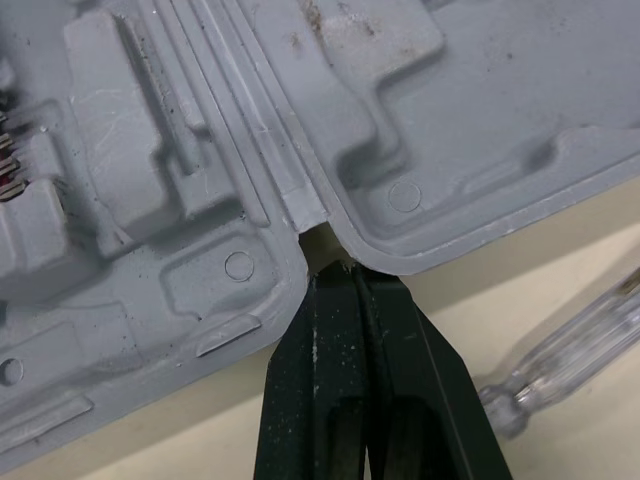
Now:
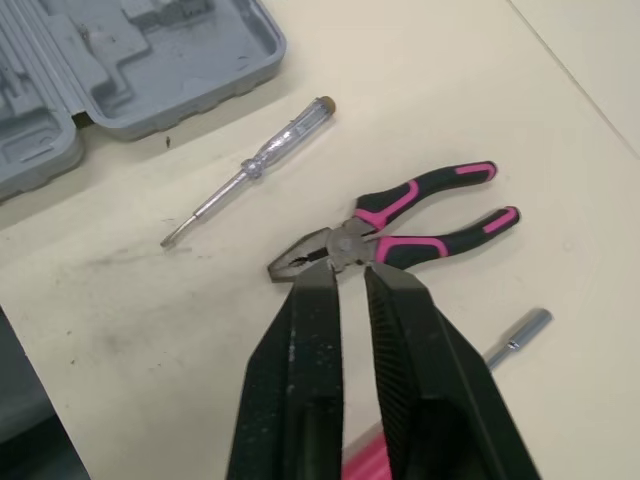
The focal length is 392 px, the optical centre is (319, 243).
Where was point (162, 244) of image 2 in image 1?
out of view
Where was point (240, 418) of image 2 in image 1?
on the gripper
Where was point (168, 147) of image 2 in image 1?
hidden
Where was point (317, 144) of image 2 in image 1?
out of view
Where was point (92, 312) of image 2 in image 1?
out of view
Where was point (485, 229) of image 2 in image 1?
out of view
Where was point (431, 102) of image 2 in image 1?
out of view
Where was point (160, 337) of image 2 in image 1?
out of view
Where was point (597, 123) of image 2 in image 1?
out of view
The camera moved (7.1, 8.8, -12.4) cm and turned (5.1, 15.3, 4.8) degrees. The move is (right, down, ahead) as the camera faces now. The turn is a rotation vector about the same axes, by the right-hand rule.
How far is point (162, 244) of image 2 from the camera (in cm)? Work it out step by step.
Same point in image 1: out of view, so can't triangulate
Estimated depth ≈ 21.3 cm
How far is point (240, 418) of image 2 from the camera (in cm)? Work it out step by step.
Same point in image 1: it moves with the camera, so can't triangulate
Estimated depth ≈ 6.0 cm
